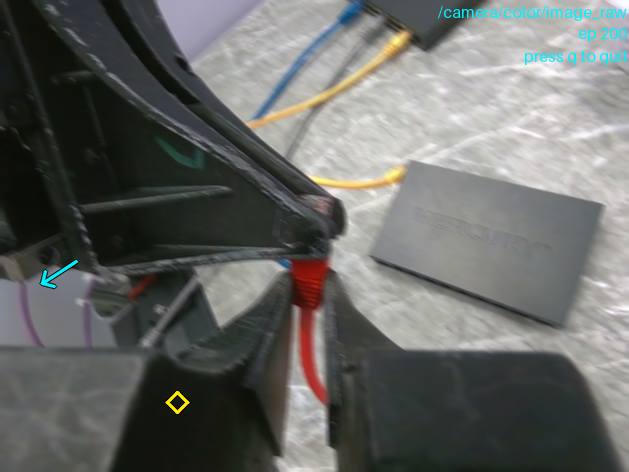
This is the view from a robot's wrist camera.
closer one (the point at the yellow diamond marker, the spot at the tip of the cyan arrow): point at the yellow diamond marker
